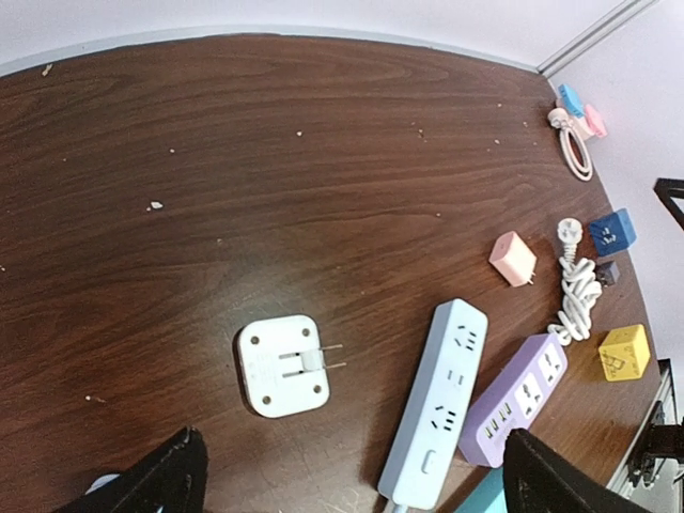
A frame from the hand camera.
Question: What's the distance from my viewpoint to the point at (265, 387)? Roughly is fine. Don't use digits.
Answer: two hundred twenty millimetres

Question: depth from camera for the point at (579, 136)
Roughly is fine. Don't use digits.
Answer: five hundred fifty-seven millimetres

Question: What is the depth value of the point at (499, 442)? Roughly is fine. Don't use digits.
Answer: two hundred seventy-two millimetres

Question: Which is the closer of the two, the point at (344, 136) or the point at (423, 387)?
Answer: the point at (423, 387)

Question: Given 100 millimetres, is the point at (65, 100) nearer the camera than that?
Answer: no

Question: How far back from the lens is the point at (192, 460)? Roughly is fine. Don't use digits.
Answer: eighty-five millimetres

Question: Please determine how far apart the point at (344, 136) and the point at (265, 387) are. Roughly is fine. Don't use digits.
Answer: two hundred thirty-one millimetres

